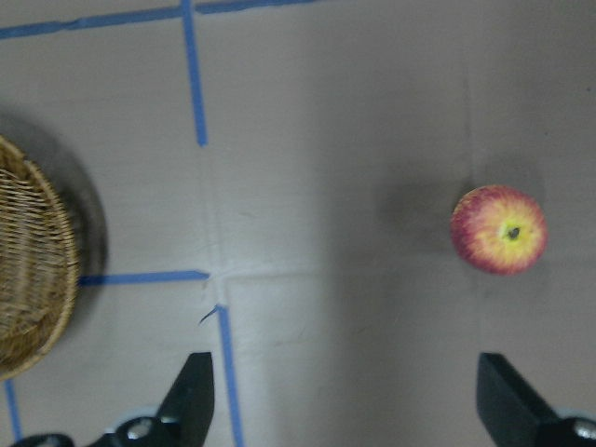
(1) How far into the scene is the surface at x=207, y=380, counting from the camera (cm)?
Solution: 14.0 cm, roughly.
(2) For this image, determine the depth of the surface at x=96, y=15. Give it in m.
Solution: Depth: 0.391 m.
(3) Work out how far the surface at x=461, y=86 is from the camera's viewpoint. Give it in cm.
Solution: Depth: 36.9 cm.
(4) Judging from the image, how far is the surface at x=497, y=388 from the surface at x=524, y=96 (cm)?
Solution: Just about 31.2 cm.
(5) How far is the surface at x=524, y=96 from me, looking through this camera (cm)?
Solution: I'd estimate 36.6 cm.
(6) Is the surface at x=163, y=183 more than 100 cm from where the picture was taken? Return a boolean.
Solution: False
